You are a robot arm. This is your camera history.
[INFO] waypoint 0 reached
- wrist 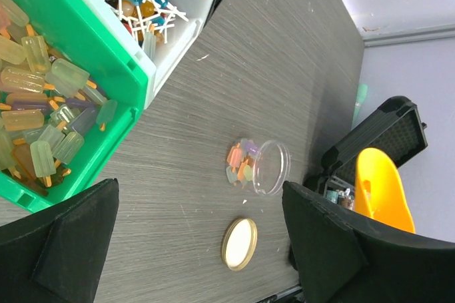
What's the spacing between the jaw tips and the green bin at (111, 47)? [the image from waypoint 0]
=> 116 mm.
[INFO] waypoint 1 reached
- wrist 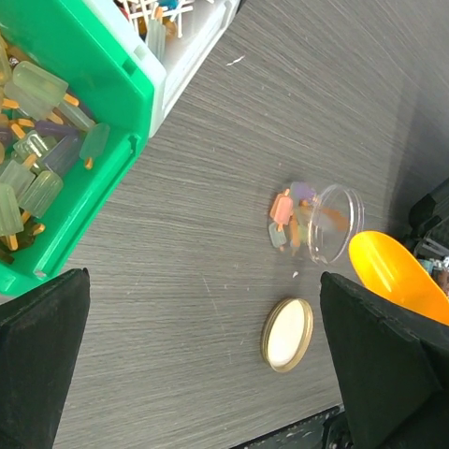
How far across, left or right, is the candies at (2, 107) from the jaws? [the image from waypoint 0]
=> Left by 146 mm.
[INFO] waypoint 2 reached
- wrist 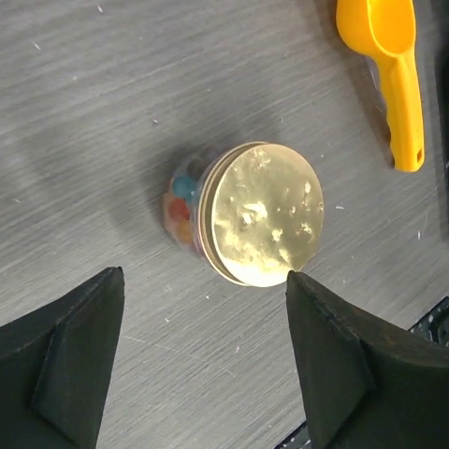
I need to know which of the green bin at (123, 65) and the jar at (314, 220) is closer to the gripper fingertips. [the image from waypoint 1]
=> The green bin.
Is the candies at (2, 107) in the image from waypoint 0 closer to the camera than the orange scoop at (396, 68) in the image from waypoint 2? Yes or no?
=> Yes.
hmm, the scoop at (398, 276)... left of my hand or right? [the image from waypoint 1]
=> Right.
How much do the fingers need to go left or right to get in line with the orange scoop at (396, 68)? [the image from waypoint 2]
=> Right by 145 mm.
